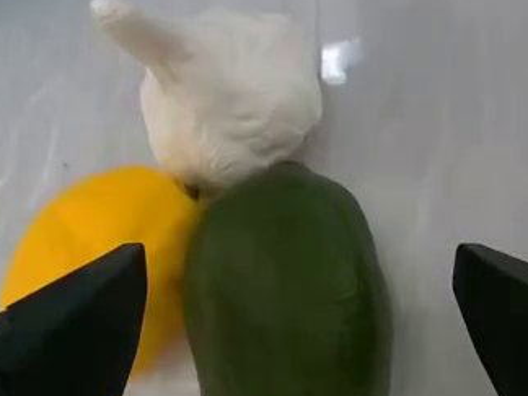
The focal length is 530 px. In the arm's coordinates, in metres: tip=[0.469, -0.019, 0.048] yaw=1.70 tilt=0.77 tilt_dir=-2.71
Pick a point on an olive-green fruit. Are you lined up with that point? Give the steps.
Olive-green fruit: at (287, 313)
Spot straight below the gripper: (305, 279)
Gap right in the picture ≈ -0.004 m
Gap up in the picture ≈ -0.008 m
Picture right, in the arm's axes = (cos(yaw), sin(yaw)) = (cos(1.70), sin(1.70)) = (-0.129, 0.992)
Picture up, in the arm's axes = (-sin(yaw), cos(yaw)) = (-0.992, -0.129)
Move = gap right × picture right + gap up × picture up = -0.004 × (-0.129, 0.992) + (-0.008) × (-0.992, -0.129) = (0.008, -0.003) m
New position = tip + move = (0.469, -0.019) + (0.008, -0.003) = (0.477, -0.022) m
Distance to move = √(0.008² + (-0.003)²) = 0.009 m
Lined up (within 0.02 m)? 0.009 < 0.02, so yes
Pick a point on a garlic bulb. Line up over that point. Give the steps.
Garlic bulb: at (224, 92)
Spot straight below the gripper: (305, 279)
Gap right in the picture ≈ -0.021 m
Gap up in the picture ≈ 0.051 m
Picture right, in the arm's axes = (cos(yaw), sin(yaw)) = (cos(1.70), sin(1.70)) = (-0.129, 0.992)
Picture up, in the arm's axes = (-sin(yaw), cos(yaw)) = (-0.992, -0.129)
Move = gap right × picture right + gap up × picture up = -0.021 × (-0.129, 0.992) + 0.051 × (-0.992, -0.129) = (-0.048, -0.027) m
New position = tip + move = (0.469, -0.019) + (-0.048, -0.027) = (0.421, -0.046) m
Distance to move = √((-0.048)² + (-0.027)²) = 0.055 m
Lined up before moving (within 0.02 m)? 0.055 ≥ 0.02, so no
